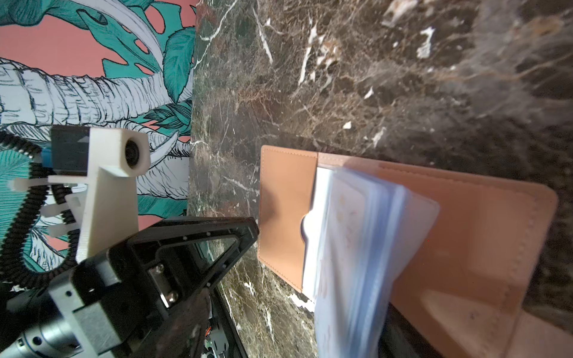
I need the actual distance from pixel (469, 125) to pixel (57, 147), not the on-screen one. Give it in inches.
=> ~9.0 inches
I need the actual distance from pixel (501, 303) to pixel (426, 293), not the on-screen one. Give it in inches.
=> ~0.9 inches
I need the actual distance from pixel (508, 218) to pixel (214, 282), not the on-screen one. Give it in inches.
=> ~6.4 inches
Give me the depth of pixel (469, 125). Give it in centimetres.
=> ~8.2 centimetres
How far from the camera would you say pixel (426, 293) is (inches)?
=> ~3.6 inches
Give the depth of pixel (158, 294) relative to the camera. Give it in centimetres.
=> ~13.1 centimetres
